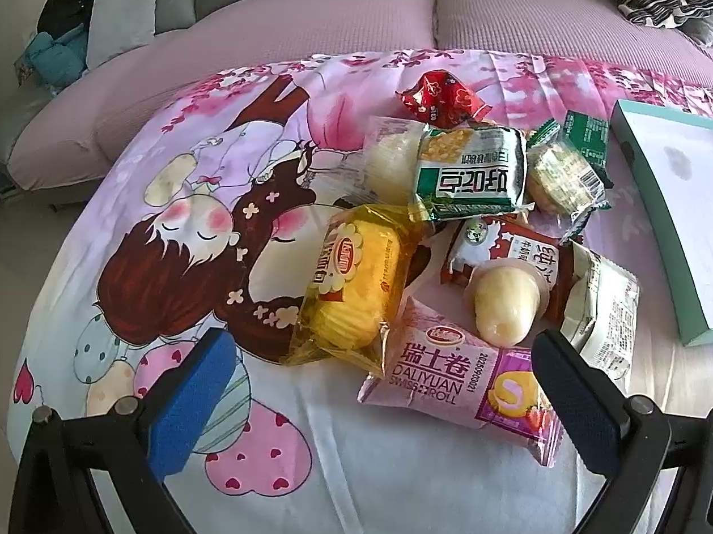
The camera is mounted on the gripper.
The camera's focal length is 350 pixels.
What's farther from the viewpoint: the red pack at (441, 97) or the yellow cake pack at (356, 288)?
The red pack.
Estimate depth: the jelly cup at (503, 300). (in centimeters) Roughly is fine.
~17 cm.
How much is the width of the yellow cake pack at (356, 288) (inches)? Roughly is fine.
~2 in.
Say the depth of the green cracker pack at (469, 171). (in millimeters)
~196 mm.
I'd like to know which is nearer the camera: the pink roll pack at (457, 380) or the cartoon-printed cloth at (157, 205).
The pink roll pack.
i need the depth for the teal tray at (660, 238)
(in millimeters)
~195 mm.
